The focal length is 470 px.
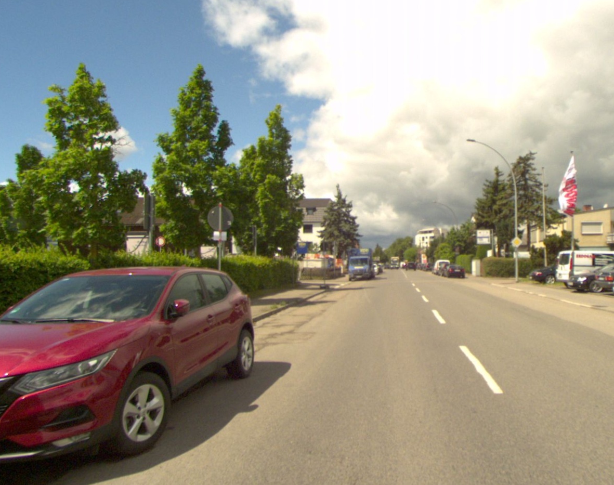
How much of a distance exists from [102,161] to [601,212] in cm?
4805

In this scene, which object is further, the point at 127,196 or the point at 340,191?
the point at 340,191

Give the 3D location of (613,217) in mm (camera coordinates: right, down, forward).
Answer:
(31724, -2707, 44354)

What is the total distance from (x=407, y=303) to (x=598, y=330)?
8627 mm

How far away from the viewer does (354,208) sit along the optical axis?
69.1 m

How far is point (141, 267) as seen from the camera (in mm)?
13893

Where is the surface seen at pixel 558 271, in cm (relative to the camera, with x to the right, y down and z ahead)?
(1349, 153, 2338)

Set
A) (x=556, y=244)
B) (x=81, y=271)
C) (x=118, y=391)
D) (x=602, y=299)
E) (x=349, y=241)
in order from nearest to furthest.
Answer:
(x=118, y=391) < (x=81, y=271) < (x=602, y=299) < (x=556, y=244) < (x=349, y=241)

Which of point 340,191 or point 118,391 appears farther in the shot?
point 340,191

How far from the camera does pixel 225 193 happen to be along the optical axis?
688 inches

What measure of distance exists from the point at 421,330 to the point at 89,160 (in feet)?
27.3

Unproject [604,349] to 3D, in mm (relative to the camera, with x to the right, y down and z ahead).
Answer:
(5603, 1992, 7960)

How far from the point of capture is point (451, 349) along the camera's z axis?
28.2 feet

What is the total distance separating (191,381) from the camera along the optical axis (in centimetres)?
520

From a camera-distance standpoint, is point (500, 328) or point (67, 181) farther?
point (67, 181)

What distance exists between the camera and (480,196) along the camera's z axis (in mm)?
52656

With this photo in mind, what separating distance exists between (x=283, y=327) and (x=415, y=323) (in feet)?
11.7

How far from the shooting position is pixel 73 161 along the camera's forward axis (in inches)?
452

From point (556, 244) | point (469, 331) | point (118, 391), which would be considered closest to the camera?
point (118, 391)

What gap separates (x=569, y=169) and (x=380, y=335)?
2201cm

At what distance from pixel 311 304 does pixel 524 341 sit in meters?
11.4

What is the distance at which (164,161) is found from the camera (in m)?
18.0

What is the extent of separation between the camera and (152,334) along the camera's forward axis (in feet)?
15.8
